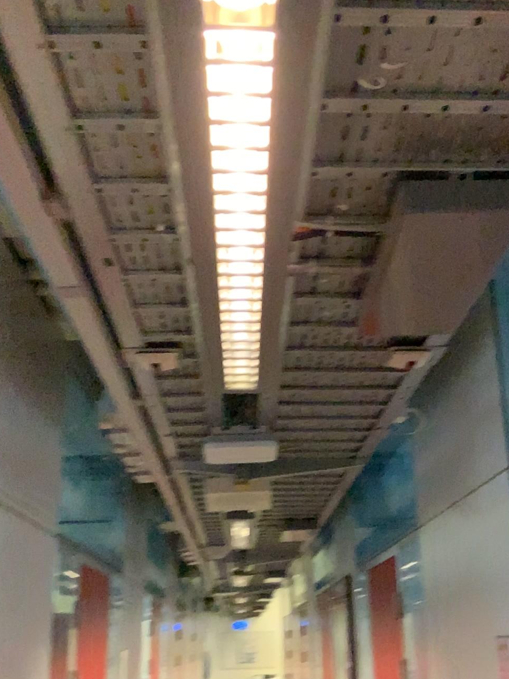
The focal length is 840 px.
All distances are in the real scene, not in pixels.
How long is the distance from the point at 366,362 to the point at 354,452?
3.11 ft

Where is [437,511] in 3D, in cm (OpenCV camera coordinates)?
(71, 67, 319)

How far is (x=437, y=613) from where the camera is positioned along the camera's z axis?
3233 millimetres

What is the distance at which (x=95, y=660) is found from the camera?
4028mm

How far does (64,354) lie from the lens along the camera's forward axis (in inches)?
134

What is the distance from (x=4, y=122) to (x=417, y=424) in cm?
251

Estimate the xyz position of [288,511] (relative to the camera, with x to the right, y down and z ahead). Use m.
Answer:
(0.16, 0.82, 3.94)

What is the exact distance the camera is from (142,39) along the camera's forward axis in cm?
96

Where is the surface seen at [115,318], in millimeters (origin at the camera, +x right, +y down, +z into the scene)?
(-285, -41, 1742)

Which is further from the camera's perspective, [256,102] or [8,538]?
[8,538]

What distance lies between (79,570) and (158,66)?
10.5 feet

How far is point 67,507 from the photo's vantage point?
134 inches

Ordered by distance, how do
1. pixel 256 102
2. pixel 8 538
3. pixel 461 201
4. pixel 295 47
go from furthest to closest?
1. pixel 8 538
2. pixel 461 201
3. pixel 256 102
4. pixel 295 47

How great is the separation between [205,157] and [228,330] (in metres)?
0.60

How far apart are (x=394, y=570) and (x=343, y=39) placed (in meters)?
3.62

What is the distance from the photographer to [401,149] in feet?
3.78

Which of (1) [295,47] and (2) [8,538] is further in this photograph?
(2) [8,538]

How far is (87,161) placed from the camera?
1.17 m

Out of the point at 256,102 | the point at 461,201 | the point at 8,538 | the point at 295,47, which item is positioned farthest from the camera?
the point at 8,538

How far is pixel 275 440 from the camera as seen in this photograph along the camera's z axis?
104 inches

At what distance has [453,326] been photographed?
1662mm

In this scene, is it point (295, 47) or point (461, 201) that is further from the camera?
point (461, 201)

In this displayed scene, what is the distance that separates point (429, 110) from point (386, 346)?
2.95 ft
